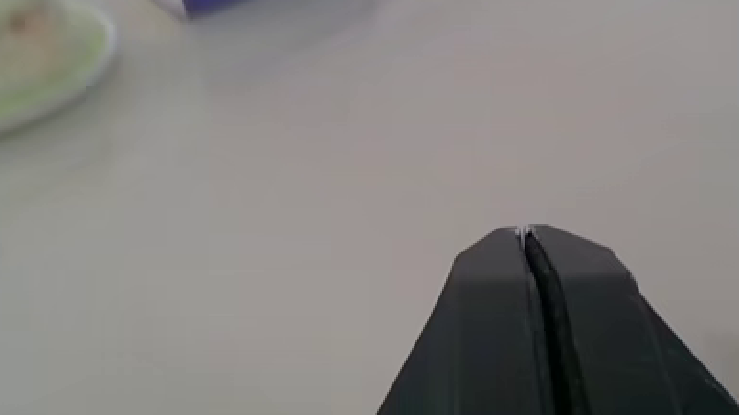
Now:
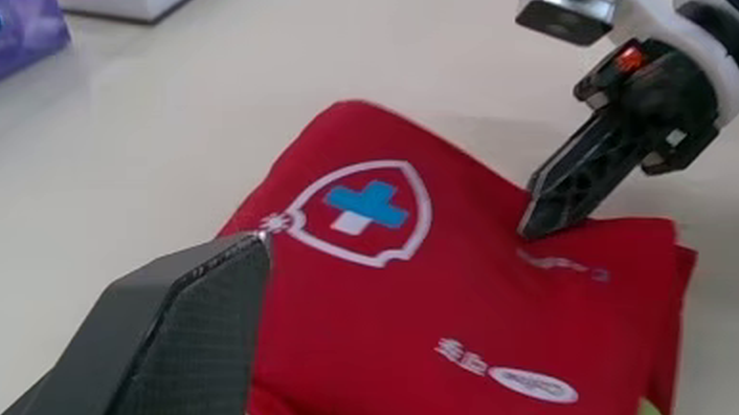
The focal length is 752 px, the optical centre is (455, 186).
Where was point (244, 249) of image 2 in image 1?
on the gripper
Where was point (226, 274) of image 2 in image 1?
on the gripper
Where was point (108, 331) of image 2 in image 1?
on the gripper
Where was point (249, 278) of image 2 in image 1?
on the gripper
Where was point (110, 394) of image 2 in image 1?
on the gripper
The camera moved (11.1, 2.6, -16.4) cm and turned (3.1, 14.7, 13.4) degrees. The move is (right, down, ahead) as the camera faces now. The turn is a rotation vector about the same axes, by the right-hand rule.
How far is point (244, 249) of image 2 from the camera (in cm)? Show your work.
In image 1: it moves with the camera, so can't triangulate
Depth ≈ 9.3 cm
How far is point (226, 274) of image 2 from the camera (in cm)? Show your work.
In image 1: it moves with the camera, so can't triangulate
Depth ≈ 8.6 cm
